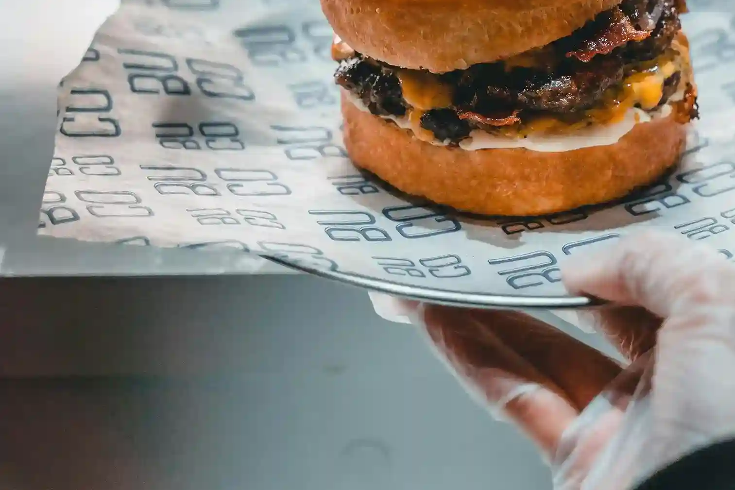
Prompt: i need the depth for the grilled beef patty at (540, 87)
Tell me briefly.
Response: Approximately 68.7cm.

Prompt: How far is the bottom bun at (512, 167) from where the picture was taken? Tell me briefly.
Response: 68.6cm from the camera.

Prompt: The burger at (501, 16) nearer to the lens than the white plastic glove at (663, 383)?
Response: No

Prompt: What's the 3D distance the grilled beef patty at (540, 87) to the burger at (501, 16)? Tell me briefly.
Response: They're about 2.9cm apart.

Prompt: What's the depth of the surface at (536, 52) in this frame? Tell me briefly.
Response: 69.4cm from the camera.

